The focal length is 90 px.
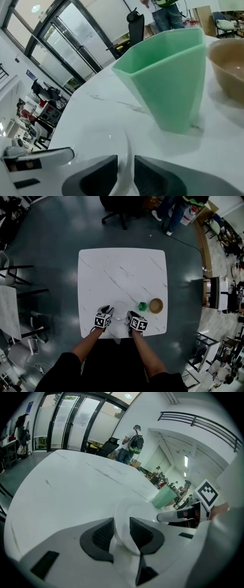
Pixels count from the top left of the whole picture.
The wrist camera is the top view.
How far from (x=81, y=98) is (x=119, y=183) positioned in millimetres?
374

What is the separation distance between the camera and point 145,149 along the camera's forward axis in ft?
0.34

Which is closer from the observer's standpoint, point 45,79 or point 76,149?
point 76,149

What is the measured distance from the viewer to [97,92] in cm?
32.5

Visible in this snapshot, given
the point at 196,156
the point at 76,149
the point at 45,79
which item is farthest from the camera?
the point at 45,79

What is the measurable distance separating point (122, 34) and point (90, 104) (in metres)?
2.70

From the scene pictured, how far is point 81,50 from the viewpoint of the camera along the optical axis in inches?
100.17

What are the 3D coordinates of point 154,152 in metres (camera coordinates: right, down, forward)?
(0.040, 0.067, 0.094)

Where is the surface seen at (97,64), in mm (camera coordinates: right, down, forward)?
(-790, -1105, 2905)

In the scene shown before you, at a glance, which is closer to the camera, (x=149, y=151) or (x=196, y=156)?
(x=196, y=156)

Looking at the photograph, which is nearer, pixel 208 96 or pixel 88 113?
pixel 208 96

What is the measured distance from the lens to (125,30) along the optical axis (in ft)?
7.33

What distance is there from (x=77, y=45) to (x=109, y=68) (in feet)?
9.03

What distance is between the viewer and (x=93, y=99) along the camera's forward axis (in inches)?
12.13

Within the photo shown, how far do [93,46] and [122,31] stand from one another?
0.93 m

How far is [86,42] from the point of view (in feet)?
7.97

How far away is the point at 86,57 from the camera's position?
2.71 meters

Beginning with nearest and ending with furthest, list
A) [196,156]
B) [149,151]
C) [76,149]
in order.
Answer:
[196,156] < [149,151] < [76,149]

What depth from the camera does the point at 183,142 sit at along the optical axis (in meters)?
0.08

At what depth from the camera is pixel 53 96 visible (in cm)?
289.5

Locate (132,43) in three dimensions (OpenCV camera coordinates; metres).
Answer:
(0.153, -0.851, 1.326)

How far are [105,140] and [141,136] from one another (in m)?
0.07

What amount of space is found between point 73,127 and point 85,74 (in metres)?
3.20
